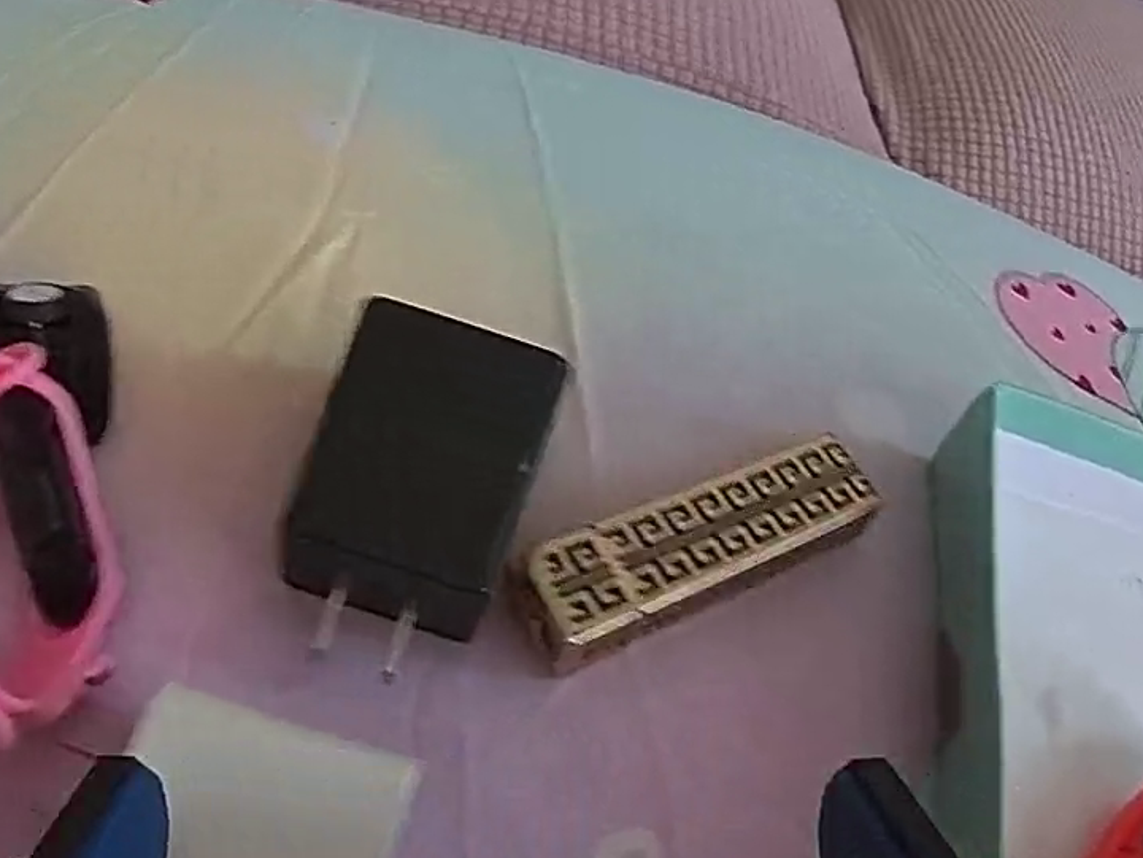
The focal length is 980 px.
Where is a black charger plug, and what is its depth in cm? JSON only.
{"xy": [421, 466], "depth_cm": 16.8}
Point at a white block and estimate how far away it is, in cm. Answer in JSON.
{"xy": [275, 849], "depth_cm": 13.0}
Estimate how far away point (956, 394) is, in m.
0.24
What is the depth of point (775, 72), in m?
0.36
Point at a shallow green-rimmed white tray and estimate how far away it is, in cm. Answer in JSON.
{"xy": [967, 564], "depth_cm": 18.7}
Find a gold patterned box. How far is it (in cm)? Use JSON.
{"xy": [705, 547], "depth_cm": 18.2}
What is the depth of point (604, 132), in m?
0.27
